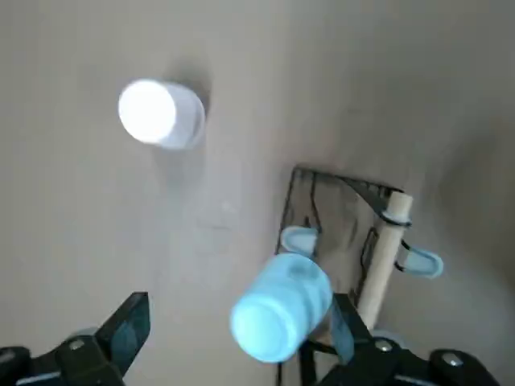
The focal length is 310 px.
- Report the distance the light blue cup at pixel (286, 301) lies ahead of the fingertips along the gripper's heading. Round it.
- Around 3 cm
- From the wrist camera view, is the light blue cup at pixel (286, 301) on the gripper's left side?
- No
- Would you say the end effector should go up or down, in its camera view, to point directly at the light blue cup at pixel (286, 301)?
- Down
